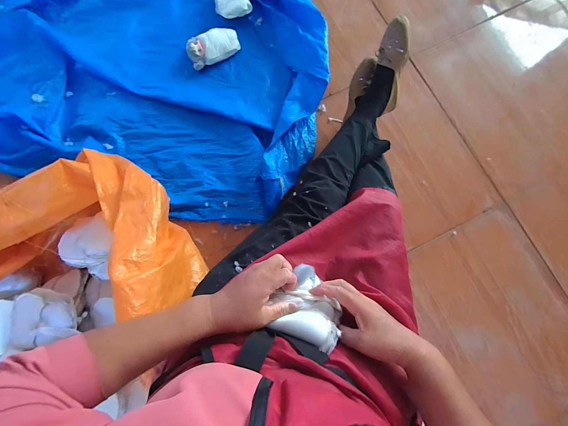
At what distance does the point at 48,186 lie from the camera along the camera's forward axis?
585 mm

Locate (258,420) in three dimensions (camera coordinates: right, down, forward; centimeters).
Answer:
(-2.0, 16.2, 19.0)

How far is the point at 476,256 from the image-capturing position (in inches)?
30.73

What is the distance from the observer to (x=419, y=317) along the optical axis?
2.469ft

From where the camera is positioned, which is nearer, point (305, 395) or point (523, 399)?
point (305, 395)

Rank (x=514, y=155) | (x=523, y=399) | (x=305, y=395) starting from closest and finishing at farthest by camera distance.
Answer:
(x=305, y=395)
(x=523, y=399)
(x=514, y=155)

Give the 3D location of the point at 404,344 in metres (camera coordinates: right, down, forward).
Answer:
(0.155, 0.169, 0.313)

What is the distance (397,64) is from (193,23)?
2.508ft

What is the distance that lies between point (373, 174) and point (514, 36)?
87.2cm

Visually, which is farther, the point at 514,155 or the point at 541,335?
the point at 514,155

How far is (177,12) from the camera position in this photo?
0.91 metres

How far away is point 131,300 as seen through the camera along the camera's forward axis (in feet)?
1.45

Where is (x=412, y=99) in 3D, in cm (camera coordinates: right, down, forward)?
(44.9, -39.6, 85.0)

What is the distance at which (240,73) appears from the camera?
89.0cm

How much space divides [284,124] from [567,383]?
1.14 meters

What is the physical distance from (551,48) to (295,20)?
874 mm

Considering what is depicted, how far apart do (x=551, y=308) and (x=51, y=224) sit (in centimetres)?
143.2

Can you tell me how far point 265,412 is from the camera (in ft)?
0.65

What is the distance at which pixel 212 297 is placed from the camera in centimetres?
33.8

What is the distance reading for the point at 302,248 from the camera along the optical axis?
0.45 metres

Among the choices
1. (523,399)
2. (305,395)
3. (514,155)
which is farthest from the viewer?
(514,155)

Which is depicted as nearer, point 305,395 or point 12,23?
point 305,395

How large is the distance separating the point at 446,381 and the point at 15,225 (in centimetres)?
85.7
